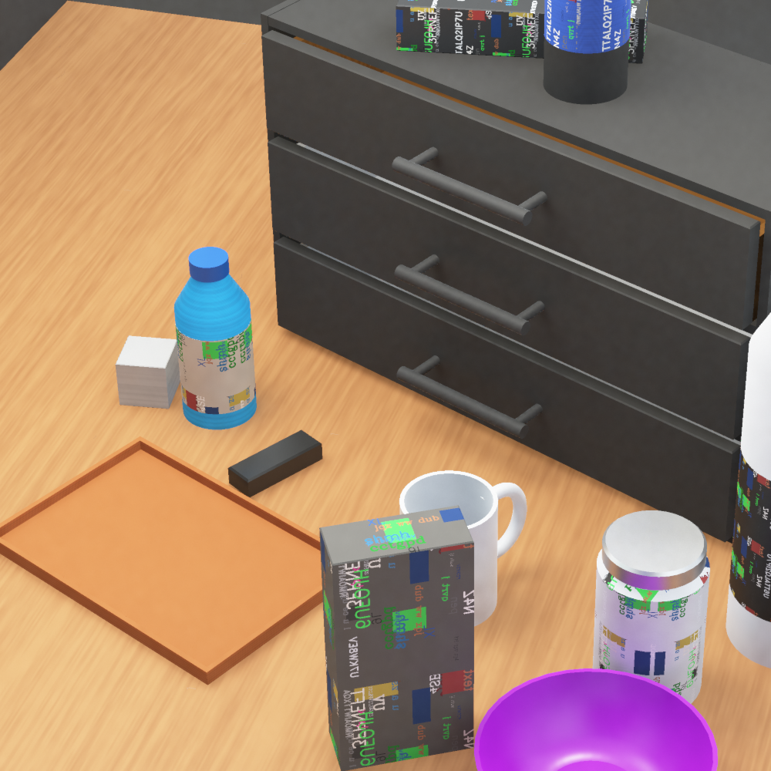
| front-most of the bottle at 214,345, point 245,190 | the bottle at 214,345 |
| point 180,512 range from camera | 173 centimetres |
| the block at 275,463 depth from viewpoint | 175 centimetres |
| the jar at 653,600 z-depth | 148 centimetres |
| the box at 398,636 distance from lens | 146 centimetres |
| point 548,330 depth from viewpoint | 170 centimetres |
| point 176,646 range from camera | 161 centimetres |
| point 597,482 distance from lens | 176 centimetres |
